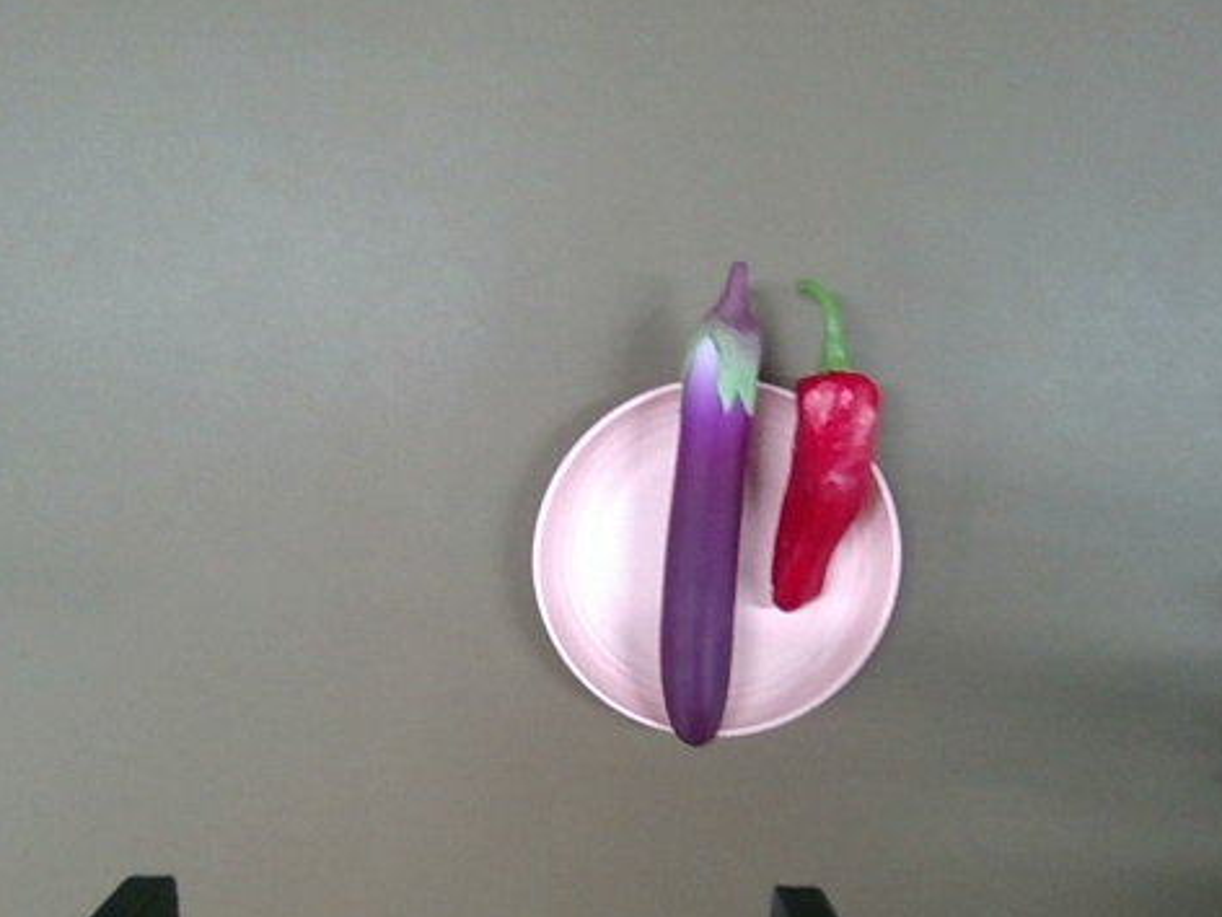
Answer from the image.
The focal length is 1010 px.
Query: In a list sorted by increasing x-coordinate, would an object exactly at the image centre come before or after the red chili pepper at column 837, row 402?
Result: before
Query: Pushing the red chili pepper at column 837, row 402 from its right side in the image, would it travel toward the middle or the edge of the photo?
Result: the middle
